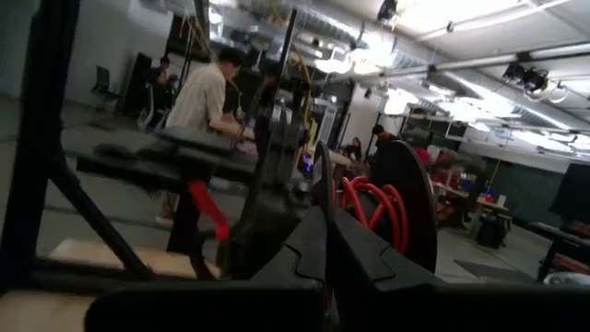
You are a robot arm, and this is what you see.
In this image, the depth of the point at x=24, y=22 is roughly 4.3 m.
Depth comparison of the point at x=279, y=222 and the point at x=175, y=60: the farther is the point at x=175, y=60.
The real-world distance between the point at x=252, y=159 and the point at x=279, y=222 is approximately 0.8 m.
